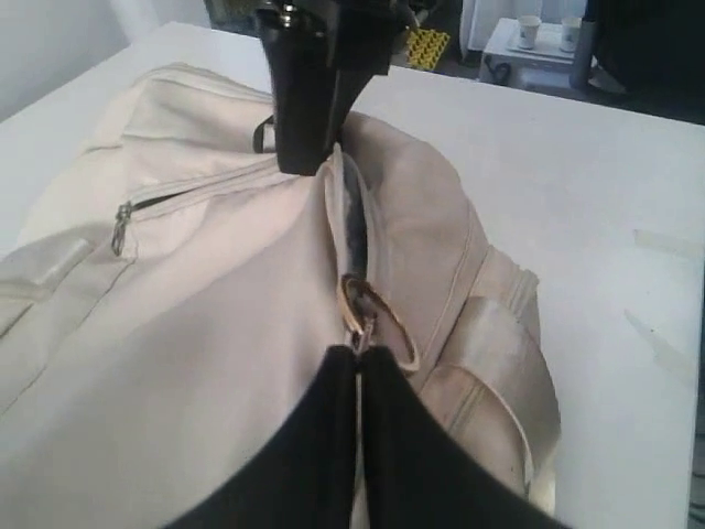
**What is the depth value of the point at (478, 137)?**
About 59.8 cm.

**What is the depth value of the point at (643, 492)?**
About 30.7 cm.

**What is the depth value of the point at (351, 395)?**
About 9.4 cm.

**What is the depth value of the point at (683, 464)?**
About 31.7 cm.

